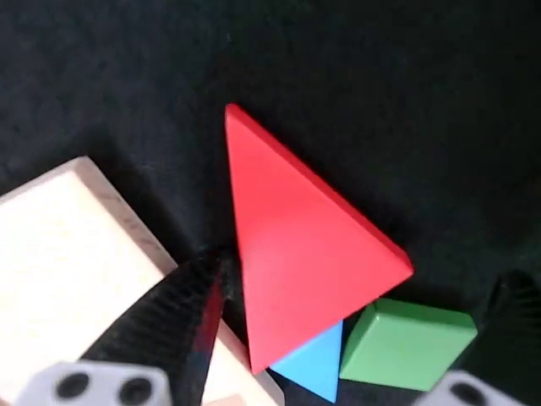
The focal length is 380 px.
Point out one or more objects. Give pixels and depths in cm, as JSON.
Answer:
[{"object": "light blue triangle", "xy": [313, 359], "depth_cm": 13.2}, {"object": "red triangle", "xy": [296, 245], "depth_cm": 10.5}]

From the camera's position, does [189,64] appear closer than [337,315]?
Yes

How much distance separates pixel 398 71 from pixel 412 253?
56mm

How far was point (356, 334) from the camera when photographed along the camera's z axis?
0.425ft

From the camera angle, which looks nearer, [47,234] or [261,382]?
[47,234]

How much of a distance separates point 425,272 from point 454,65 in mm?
64

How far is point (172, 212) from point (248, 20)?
0.055 m

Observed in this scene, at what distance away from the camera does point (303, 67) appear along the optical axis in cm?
8.8

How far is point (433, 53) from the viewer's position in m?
0.086

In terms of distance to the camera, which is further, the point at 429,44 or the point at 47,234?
the point at 47,234

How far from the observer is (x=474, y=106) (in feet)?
0.304

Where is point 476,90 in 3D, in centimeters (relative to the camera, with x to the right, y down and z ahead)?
(4.9, -2.5, 9.0)

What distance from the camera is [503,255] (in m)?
0.118

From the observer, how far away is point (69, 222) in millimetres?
106

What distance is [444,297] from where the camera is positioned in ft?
0.420

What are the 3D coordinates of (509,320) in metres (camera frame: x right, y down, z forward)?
(0.057, 0.029, 0.090)

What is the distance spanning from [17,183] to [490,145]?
126 mm

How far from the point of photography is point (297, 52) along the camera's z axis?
0.086 meters
